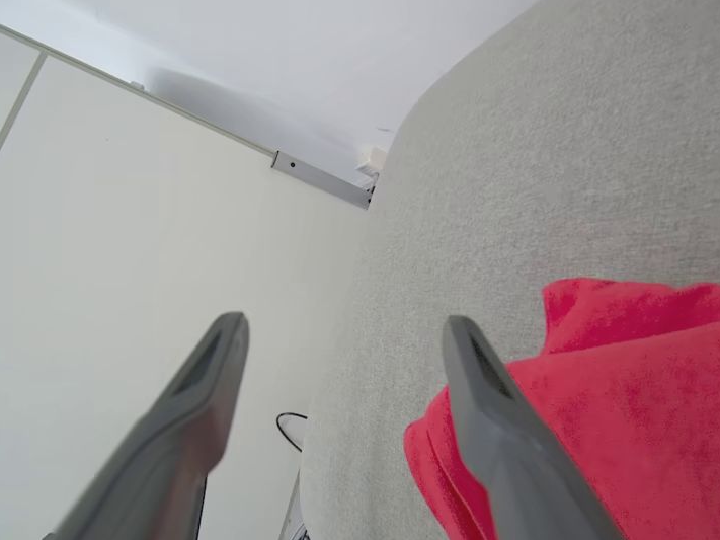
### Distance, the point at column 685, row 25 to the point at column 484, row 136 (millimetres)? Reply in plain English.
About 159mm.

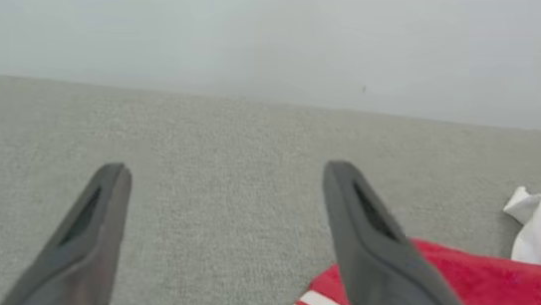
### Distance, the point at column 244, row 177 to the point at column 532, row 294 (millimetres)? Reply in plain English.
About 160mm.

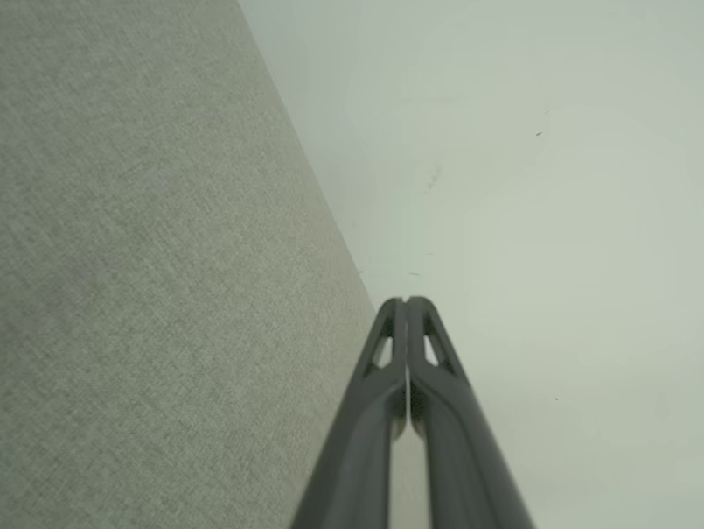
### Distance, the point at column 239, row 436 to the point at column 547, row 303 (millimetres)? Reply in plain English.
About 648mm.

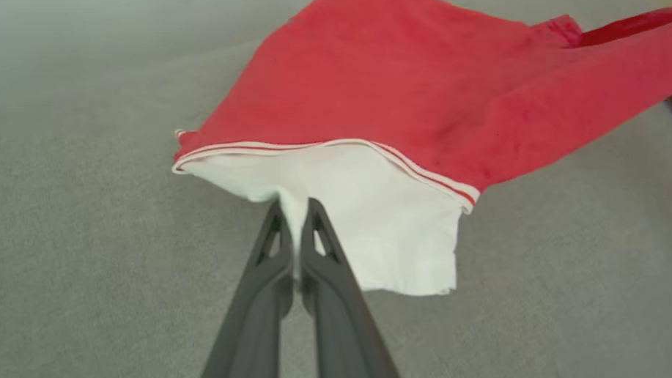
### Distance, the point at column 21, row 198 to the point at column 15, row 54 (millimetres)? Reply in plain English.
About 344mm.

